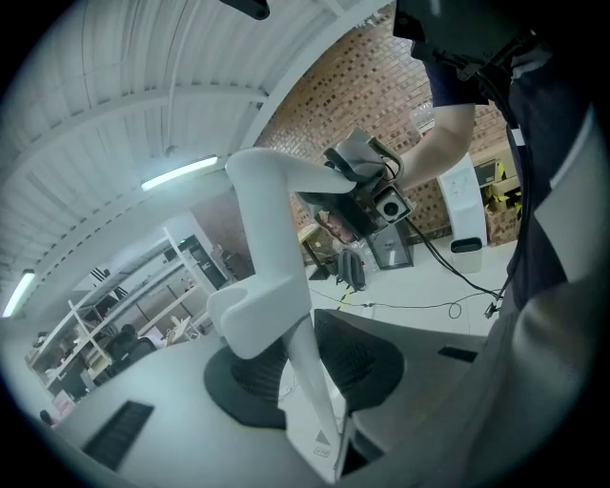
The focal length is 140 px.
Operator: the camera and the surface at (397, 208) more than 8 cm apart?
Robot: yep
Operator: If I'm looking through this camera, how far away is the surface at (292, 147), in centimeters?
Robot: 182.4 cm
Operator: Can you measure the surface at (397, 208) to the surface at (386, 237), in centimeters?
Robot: 135.5 cm
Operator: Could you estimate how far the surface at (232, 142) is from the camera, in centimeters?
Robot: 236.0 cm
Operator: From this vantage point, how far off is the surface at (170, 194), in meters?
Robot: 2.173 m
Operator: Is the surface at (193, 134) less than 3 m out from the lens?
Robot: yep
